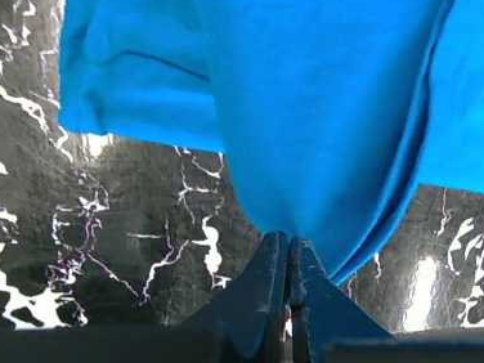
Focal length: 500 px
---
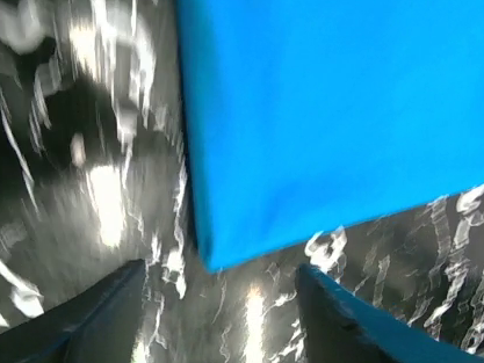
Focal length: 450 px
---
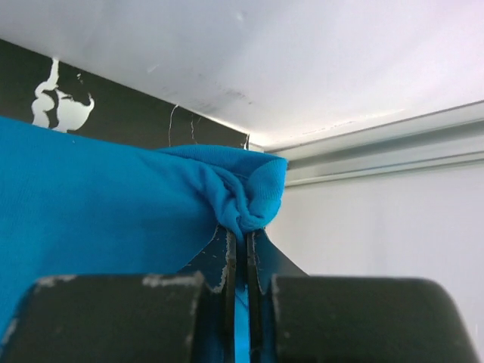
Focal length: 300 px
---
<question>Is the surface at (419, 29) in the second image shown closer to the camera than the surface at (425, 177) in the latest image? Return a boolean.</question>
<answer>False</answer>
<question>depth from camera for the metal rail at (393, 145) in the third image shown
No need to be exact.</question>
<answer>Around 19cm</answer>
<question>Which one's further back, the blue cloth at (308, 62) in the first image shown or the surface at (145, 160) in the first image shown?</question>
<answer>The surface at (145, 160) in the first image shown</answer>
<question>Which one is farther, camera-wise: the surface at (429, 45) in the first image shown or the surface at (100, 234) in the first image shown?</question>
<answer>The surface at (100, 234) in the first image shown</answer>
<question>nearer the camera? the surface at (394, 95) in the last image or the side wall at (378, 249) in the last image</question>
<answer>The surface at (394, 95) in the last image</answer>
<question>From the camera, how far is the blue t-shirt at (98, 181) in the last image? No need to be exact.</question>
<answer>Around 13cm</answer>
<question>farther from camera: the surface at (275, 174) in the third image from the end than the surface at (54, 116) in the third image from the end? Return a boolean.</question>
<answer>False</answer>
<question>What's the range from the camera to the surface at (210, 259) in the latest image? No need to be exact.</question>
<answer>Around 9cm</answer>
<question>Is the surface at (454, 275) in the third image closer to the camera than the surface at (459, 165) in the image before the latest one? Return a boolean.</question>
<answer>True</answer>
